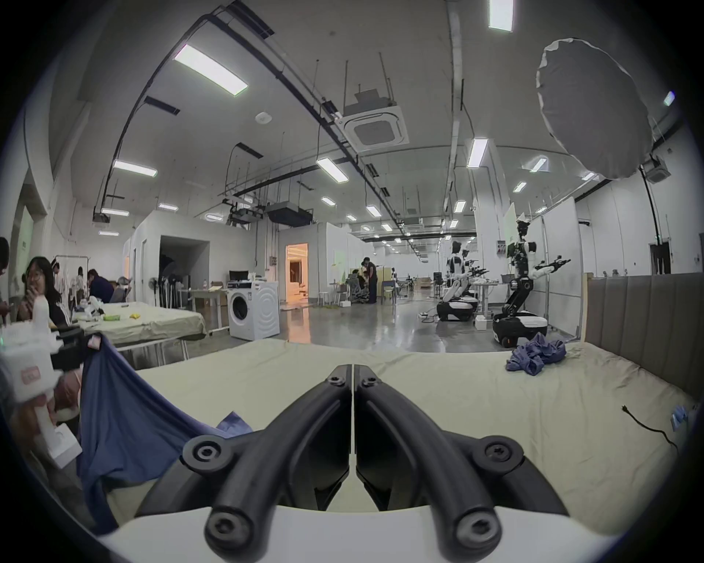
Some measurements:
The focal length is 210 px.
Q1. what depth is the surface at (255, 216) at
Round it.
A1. Approximately 732cm

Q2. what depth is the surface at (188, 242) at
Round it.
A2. Approximately 572cm

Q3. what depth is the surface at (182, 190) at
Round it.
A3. Approximately 618cm

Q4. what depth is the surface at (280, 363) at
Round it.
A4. Approximately 86cm

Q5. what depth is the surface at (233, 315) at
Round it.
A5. Approximately 276cm

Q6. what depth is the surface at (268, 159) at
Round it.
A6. Approximately 629cm

